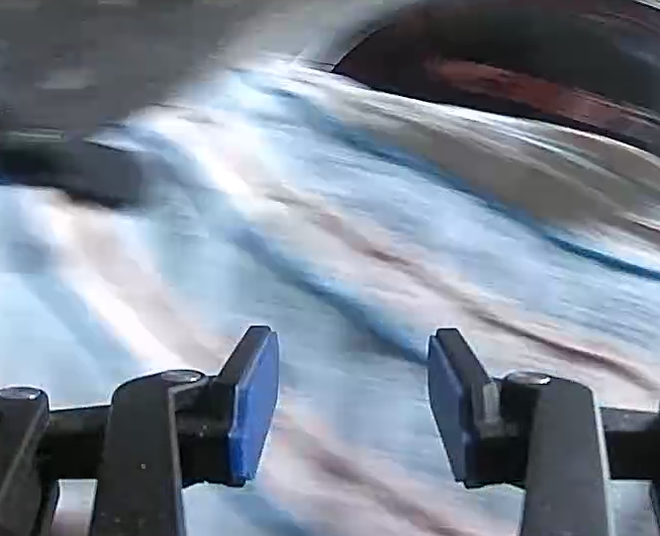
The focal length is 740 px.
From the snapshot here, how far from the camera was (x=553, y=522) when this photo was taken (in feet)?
0.21

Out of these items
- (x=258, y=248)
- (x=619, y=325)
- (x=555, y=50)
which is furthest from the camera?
(x=555, y=50)

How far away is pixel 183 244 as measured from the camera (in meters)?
0.26

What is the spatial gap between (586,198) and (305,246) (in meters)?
0.10

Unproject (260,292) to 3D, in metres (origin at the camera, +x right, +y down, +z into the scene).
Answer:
(-0.023, 0.008, 0.245)

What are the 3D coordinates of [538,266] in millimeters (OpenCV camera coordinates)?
(71, 0, 245)

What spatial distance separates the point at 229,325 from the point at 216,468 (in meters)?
0.14

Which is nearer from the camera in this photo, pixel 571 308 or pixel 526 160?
pixel 571 308

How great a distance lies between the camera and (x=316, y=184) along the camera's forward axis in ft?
0.93

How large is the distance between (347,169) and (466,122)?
53 millimetres

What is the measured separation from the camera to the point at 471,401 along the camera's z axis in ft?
0.34

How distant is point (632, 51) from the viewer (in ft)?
1.14

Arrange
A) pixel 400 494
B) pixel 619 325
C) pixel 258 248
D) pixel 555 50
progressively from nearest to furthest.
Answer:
pixel 400 494 < pixel 619 325 < pixel 258 248 < pixel 555 50

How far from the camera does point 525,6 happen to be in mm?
389

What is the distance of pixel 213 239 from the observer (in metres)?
0.26

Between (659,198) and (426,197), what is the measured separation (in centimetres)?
8.9

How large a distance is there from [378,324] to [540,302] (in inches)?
2.12

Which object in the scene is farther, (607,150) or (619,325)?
(607,150)

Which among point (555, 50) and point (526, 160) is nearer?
point (526, 160)

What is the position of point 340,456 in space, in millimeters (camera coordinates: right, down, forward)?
(3, 51, 195)

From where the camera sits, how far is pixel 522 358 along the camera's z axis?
218 millimetres

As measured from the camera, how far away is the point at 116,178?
21.5cm

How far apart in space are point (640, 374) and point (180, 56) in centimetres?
29.3
